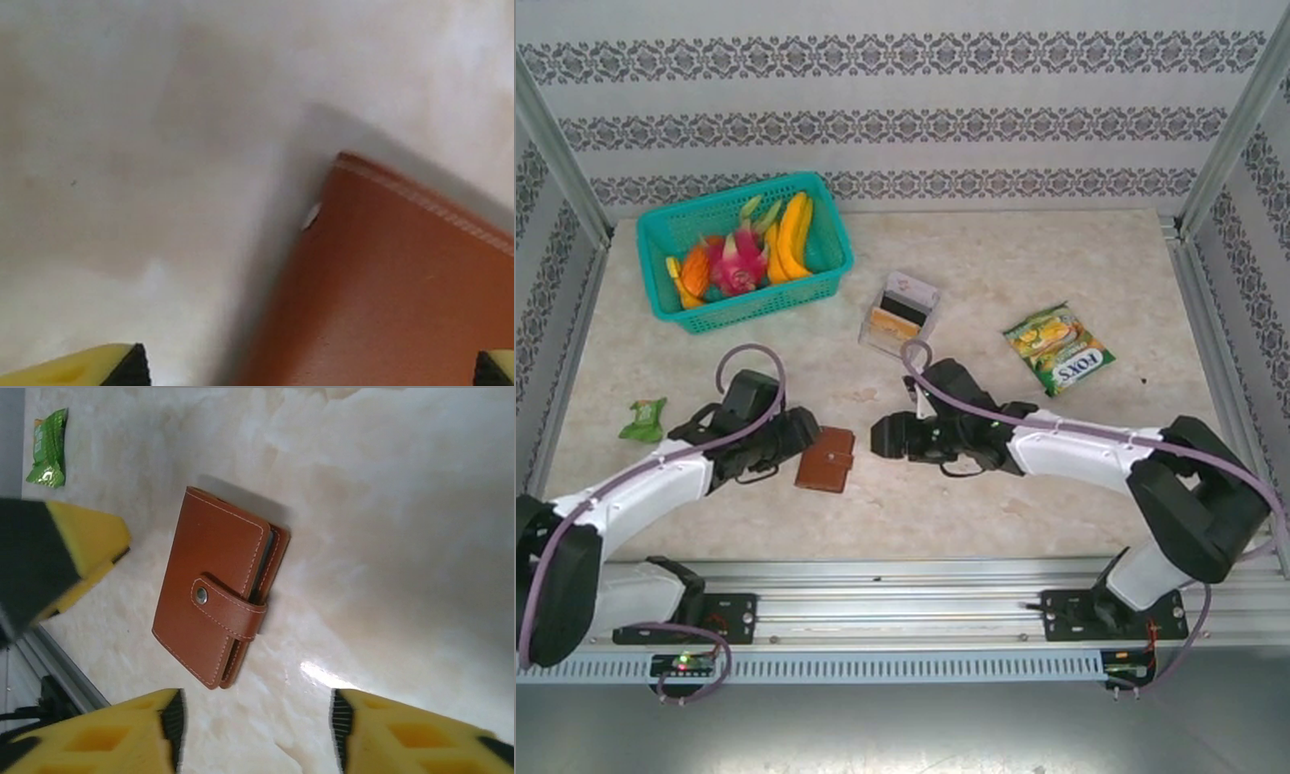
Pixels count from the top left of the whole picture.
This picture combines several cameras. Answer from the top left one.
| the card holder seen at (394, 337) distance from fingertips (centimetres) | 4.2 |
